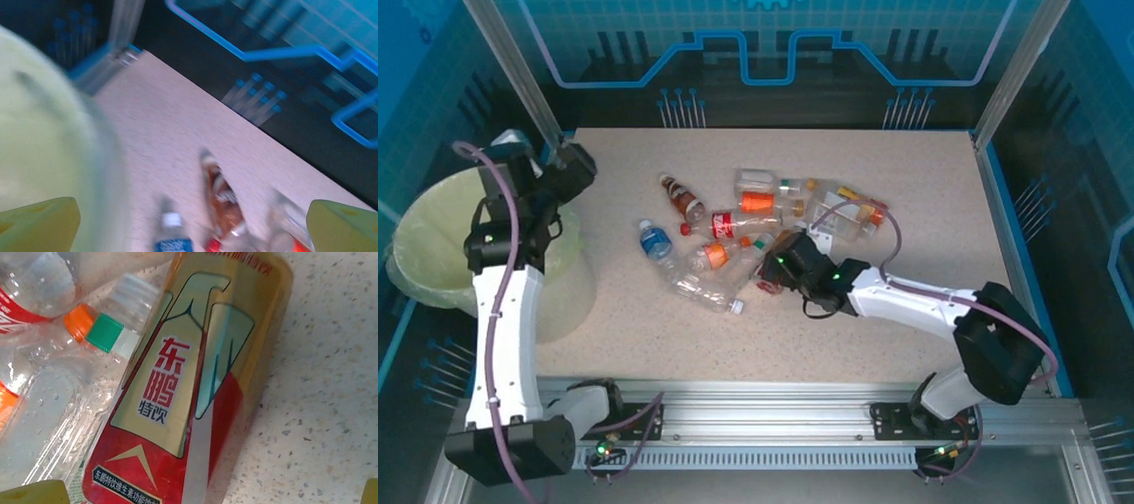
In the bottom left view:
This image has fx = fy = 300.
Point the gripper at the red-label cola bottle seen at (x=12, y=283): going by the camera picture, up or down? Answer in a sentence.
As shown by the wrist cam, the gripper reaches the red-label cola bottle seen at (x=12, y=283) in aim by moving up.

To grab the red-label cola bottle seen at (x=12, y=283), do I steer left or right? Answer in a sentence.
Relative to the gripper, the red-label cola bottle seen at (x=12, y=283) is on the left.

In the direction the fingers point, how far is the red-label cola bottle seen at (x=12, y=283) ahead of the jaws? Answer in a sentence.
To be level with the red-label cola bottle seen at (x=12, y=283), the gripper must still advance 12 cm.

